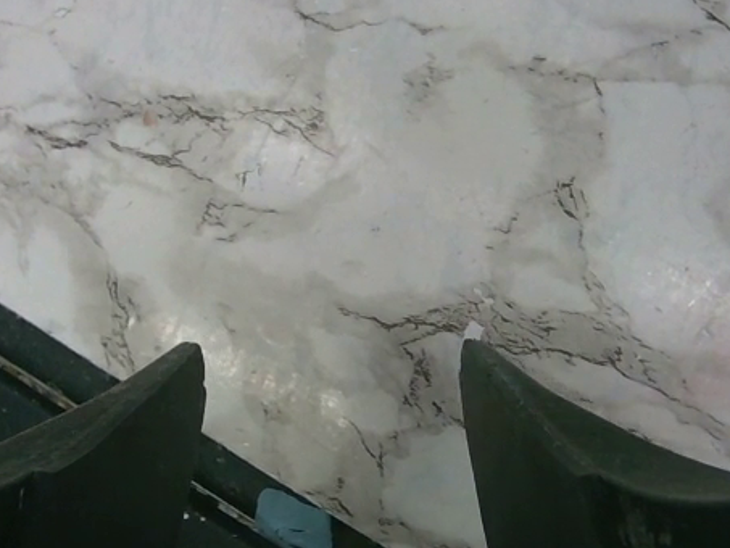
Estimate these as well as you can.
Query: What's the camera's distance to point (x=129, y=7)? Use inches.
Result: 9.6
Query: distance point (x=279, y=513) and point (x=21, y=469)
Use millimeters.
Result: 151
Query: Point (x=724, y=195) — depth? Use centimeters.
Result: 18.4
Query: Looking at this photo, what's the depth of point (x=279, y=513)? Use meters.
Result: 0.215
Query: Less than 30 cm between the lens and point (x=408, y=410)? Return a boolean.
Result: true
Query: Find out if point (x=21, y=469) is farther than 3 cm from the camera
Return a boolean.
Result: true
